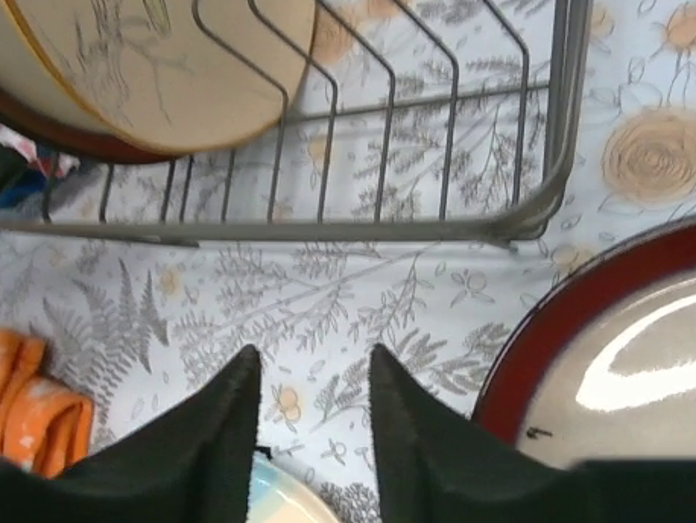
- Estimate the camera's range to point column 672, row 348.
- 21.6 cm.
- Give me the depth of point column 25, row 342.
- 35.9 cm.
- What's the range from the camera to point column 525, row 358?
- 22.6 cm.
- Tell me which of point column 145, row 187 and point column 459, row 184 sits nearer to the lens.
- Point column 459, row 184.
